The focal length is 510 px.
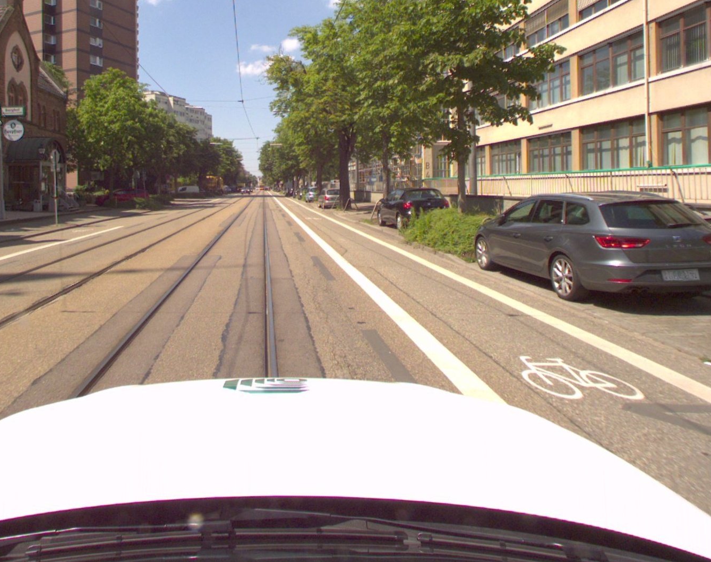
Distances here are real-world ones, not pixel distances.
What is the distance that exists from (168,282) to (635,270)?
6.31 m

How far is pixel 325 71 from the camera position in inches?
801

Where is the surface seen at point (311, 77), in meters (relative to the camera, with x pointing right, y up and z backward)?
(-2.79, 12.45, -30.78)

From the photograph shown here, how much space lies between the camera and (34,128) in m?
28.3

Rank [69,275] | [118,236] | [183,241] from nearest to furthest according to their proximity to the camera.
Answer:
[69,275]
[183,241]
[118,236]

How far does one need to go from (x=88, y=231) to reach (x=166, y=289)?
1254 cm

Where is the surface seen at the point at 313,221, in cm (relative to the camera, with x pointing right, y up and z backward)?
(-198, 261, -2300)

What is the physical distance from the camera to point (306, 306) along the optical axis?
668cm

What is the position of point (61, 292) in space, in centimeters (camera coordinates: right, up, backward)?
(-440, -22, -719)

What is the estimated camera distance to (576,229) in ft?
24.8

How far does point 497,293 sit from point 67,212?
87.5 feet

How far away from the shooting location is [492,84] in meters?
12.1

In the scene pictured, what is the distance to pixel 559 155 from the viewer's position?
112ft

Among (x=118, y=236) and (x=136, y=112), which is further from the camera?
(x=136, y=112)

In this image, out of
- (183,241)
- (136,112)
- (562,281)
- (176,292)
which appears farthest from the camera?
(136,112)

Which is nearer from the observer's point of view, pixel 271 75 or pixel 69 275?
pixel 69 275

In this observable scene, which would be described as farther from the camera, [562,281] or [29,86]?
[29,86]

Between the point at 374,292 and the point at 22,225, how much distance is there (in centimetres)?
1895

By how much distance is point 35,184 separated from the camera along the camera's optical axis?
2890 cm

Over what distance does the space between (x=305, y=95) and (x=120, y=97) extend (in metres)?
15.4

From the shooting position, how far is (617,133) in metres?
28.8

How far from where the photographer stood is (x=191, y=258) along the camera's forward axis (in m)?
10.5

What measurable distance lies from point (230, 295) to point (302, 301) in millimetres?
1115
